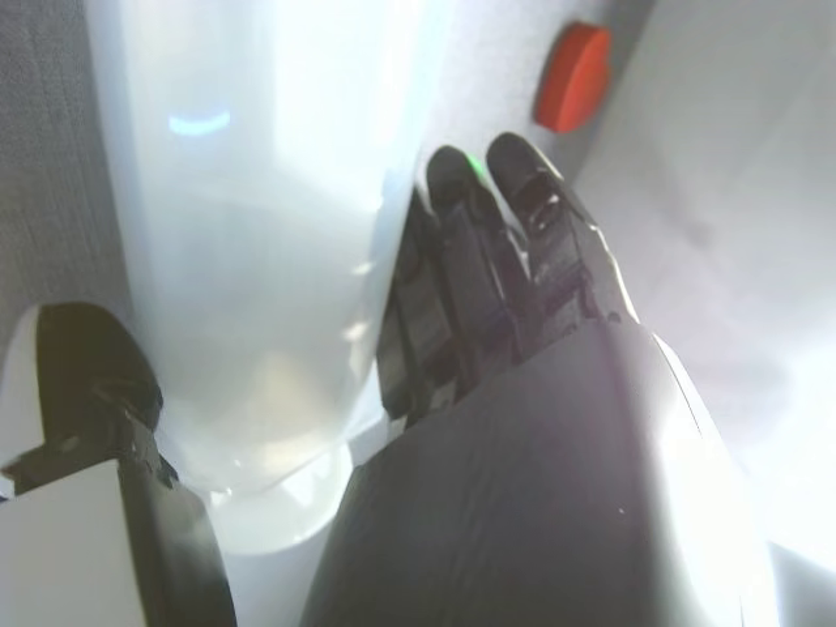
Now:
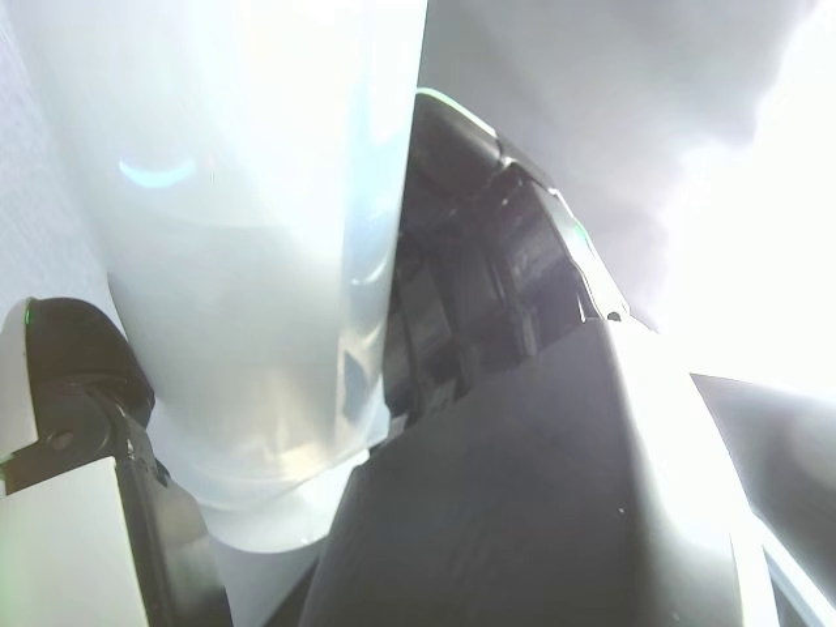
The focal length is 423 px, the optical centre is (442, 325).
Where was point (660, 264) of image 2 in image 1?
[785, 438]
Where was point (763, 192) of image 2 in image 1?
out of view
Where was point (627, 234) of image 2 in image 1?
[758, 399]
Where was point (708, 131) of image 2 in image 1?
out of view
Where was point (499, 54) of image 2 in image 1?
[670, 199]
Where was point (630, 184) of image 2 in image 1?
[775, 352]
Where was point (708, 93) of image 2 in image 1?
out of view
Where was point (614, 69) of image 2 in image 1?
[790, 242]
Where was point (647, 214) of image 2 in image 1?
[785, 385]
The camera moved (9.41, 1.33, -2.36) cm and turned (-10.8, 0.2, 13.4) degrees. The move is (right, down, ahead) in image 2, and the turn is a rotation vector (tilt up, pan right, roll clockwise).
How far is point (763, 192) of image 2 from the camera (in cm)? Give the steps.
Same point in image 1: out of view, so can't triangulate
Depth ≈ 31.2 cm
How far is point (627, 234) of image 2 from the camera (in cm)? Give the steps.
Same point in image 1: (758, 399)
Lens distortion: small
Without the rotation = (758, 399) rotated by (10.8, -0.2, -13.4) degrees = (755, 245)
Parallax in x = 755 - 627 = 128 px
Pixels from centre = 755 - 442 = 313 px
Depth = (focal length × move right - pixels from centre × move ahead) / parallax = (423 × 9.41 - 313 × (-2.36)) / 128 = (3980.43 - (-738.68)) / 128 = 4719.11 / 128 = 36.9 cm
